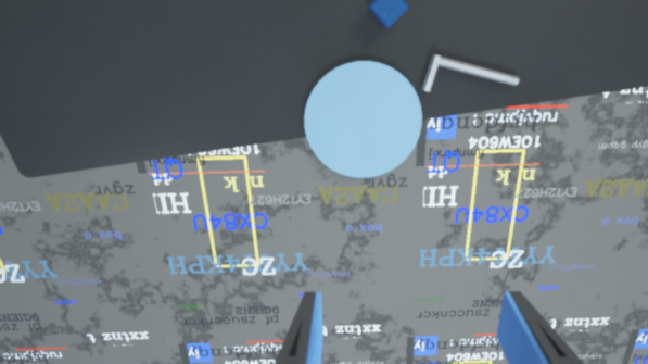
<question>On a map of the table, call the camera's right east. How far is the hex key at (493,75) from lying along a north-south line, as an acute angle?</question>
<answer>82 degrees</answer>
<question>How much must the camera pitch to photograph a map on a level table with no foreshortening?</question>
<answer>22 degrees</answer>
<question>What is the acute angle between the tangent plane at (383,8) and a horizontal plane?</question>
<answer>1 degree</answer>
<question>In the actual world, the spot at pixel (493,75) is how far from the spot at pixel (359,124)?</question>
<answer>111 mm</answer>
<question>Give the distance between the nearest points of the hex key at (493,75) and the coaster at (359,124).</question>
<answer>5 mm</answer>
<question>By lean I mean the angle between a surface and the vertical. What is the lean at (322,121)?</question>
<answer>90 degrees</answer>
